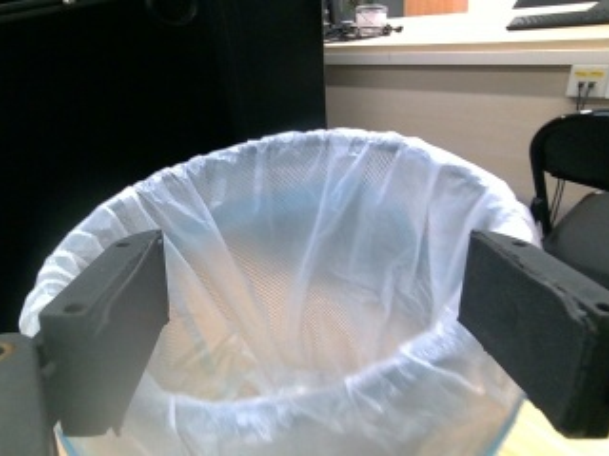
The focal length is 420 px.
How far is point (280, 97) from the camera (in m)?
1.43
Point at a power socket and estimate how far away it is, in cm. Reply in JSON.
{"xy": [585, 73], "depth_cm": 116.1}
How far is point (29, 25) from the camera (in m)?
1.02
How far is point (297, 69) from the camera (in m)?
1.39
